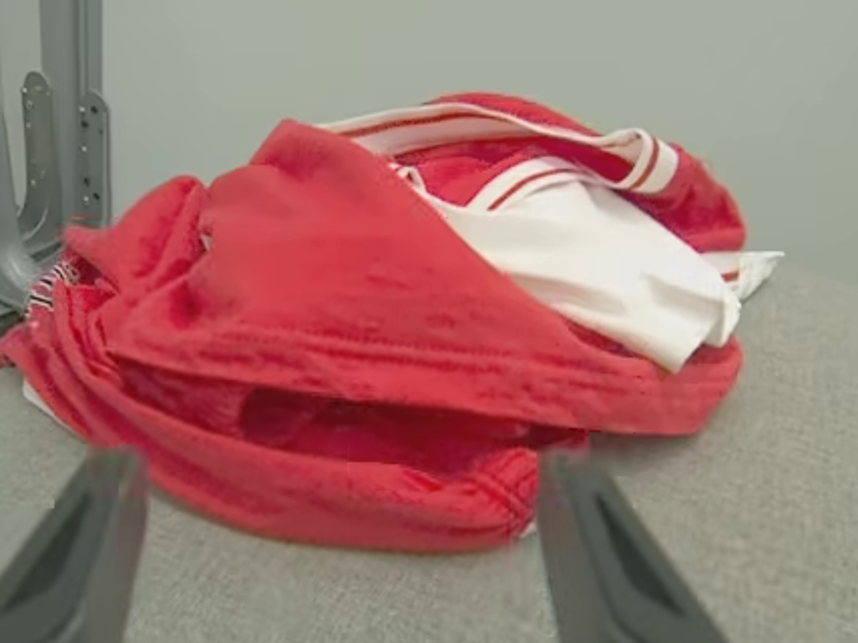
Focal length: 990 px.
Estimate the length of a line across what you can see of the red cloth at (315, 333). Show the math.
True span ≈ 23.5 cm
Edge pixels: (31, 317), (739, 358)
Span in the image = √((739 - 31)² + (358 - 317)²) = 709 px
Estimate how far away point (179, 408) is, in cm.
27.3
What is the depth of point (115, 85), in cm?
88.0
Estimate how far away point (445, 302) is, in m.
0.267
